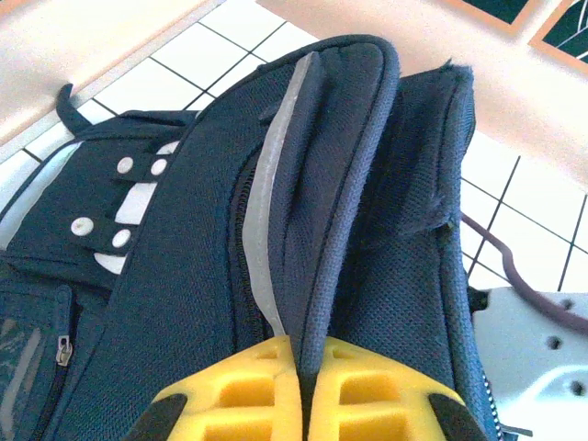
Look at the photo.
Comparing the grey reflective strip near <262, 239> with the surface at <525, 204>, the object at greater depth is the surface at <525, 204>.
The range from the camera to the surface at <303, 256> is 91 millimetres.
In camera coordinates, the surface at <224, 23> has a depth of 543 millimetres.
From the lens, the surface at <157, 77> is about 479 millimetres away.
In camera coordinates, the surface at <553, 103> has a depth of 486 millimetres.
